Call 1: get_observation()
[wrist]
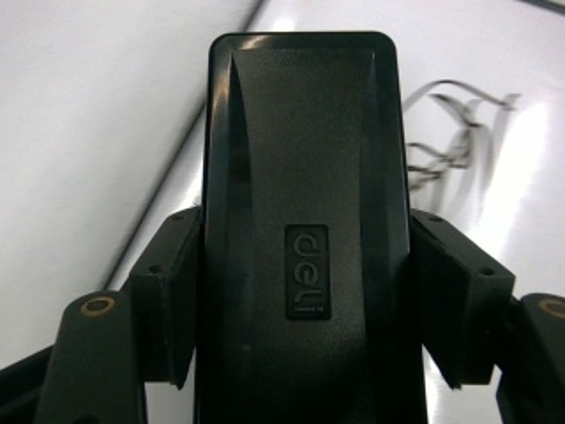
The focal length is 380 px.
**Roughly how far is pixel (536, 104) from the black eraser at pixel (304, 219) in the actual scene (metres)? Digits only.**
0.098

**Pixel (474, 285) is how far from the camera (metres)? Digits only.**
0.063

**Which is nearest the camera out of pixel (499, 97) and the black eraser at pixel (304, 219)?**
black eraser at pixel (304, 219)

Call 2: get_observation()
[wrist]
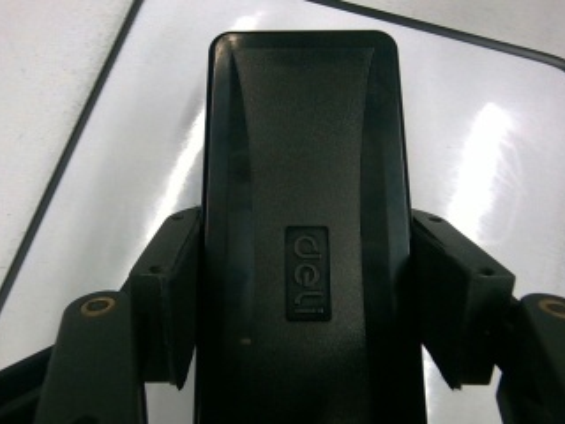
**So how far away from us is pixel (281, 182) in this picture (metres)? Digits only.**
0.083

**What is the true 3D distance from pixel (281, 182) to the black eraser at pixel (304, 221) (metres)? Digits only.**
0.010

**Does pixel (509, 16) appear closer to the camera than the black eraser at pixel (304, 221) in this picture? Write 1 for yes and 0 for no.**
0

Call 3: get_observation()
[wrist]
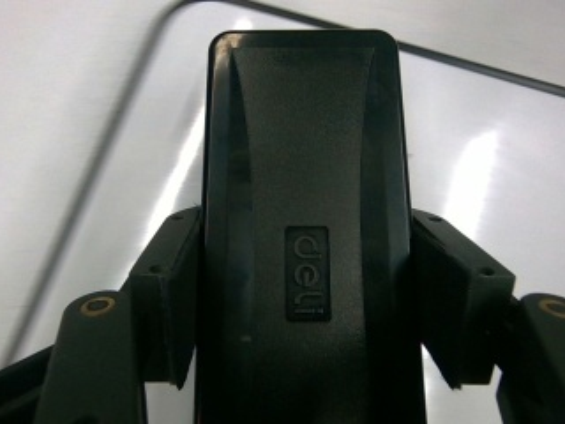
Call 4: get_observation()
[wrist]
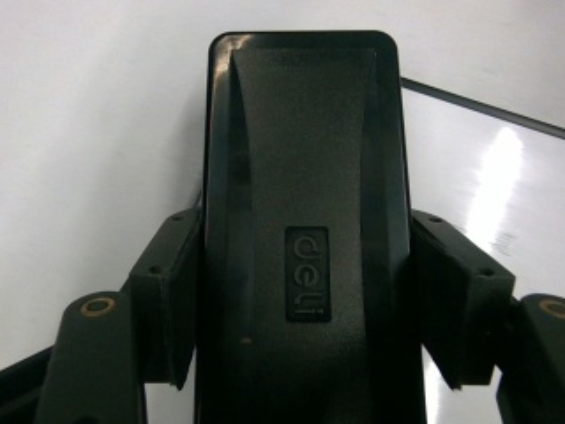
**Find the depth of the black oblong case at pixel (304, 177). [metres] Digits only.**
0.083

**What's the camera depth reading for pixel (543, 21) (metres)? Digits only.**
0.138

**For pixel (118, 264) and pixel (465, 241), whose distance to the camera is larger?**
pixel (118, 264)

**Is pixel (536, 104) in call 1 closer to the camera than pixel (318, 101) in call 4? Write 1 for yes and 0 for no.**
0

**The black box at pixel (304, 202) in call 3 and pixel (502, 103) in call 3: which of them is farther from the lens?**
pixel (502, 103) in call 3

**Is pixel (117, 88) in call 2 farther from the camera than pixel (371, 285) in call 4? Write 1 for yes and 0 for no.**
1

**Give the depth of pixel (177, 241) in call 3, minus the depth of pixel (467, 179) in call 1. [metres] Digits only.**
-0.045

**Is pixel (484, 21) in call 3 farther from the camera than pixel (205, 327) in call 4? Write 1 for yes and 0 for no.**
1

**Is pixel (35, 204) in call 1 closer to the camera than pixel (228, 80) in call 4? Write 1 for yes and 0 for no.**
0

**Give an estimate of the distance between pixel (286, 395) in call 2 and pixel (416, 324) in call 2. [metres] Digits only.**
0.029

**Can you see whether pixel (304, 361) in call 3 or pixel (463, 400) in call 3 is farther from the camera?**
pixel (463, 400) in call 3

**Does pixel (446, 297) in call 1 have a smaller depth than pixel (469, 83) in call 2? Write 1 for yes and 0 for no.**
1

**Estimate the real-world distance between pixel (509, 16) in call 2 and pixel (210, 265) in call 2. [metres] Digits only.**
0.139

